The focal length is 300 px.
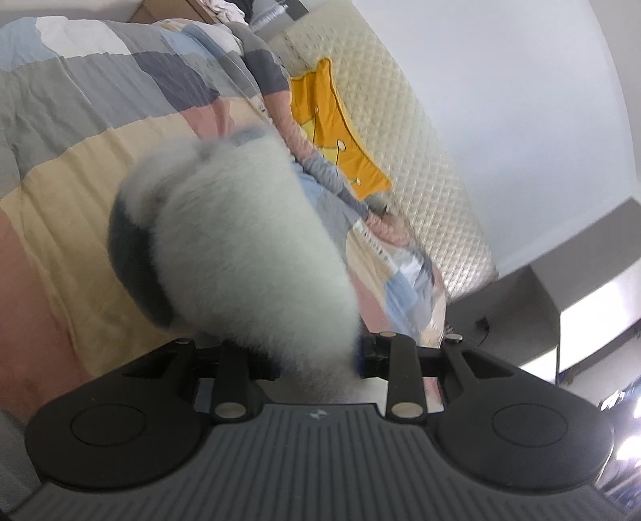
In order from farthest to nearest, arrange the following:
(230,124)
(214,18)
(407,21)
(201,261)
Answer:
(407,21) → (214,18) → (230,124) → (201,261)

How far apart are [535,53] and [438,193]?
3.449 feet

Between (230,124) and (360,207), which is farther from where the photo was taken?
(360,207)

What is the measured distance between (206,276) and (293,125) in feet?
2.829

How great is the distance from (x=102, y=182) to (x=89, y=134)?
0.075 m

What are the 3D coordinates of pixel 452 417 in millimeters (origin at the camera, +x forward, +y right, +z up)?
(56, 30, -36)

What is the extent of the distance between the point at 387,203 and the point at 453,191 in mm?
363

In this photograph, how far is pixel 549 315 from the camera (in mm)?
1477

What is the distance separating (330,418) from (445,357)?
5.0cm

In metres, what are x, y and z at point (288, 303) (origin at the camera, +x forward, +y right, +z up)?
(0.103, -0.011, -0.017)

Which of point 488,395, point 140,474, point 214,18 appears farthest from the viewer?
point 214,18

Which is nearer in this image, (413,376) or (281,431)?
(281,431)

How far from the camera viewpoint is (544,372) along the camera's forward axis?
1575mm

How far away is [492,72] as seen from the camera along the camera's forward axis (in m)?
1.159

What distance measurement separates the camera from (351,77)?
117.6 centimetres

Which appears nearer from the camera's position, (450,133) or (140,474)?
(140,474)

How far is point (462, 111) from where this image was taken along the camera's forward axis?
1.299m

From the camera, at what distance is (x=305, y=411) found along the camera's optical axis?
0.062m

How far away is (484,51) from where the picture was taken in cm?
110.3

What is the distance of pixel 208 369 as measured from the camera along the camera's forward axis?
9.1 cm

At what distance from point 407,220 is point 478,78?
869 mm

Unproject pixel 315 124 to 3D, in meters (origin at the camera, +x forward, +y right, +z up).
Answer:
(1.083, -0.019, 0.502)

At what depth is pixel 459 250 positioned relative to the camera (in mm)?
1593
